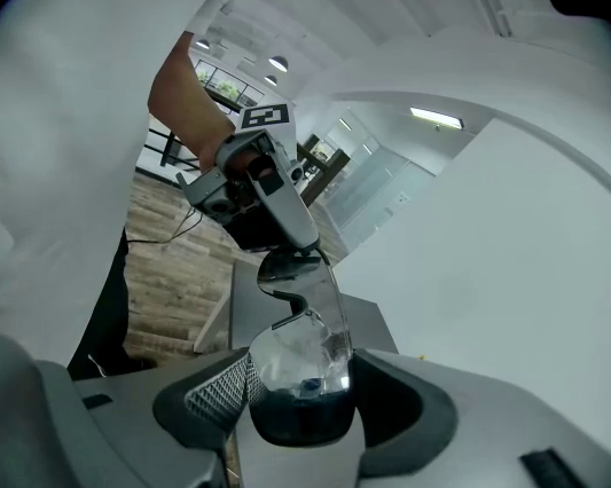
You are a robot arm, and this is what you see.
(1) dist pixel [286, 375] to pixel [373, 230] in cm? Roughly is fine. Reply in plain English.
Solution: Going straight from pixel [286, 375] to pixel [373, 230] covers 348 cm.
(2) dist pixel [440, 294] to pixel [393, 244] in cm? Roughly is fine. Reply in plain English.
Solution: Going straight from pixel [440, 294] to pixel [393, 244] covers 38 cm.
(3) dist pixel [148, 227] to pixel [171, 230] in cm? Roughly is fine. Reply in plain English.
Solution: Going straight from pixel [148, 227] to pixel [171, 230] covers 18 cm.
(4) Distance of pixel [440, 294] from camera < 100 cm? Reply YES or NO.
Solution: YES.
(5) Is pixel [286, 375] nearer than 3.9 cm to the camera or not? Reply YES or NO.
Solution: NO.
